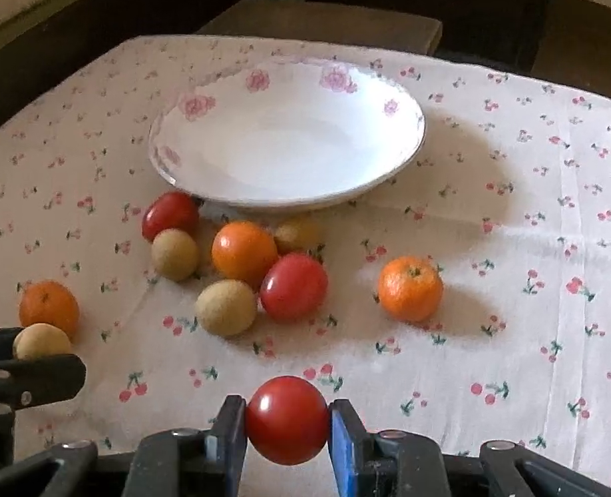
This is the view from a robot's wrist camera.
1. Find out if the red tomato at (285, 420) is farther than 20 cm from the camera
no
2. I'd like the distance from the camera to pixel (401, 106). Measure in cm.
about 34.5 cm
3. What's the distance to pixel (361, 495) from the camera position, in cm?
about 9.4 cm
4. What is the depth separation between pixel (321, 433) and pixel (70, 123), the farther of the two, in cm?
about 26.9 cm
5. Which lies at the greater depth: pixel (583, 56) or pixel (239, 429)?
pixel (583, 56)
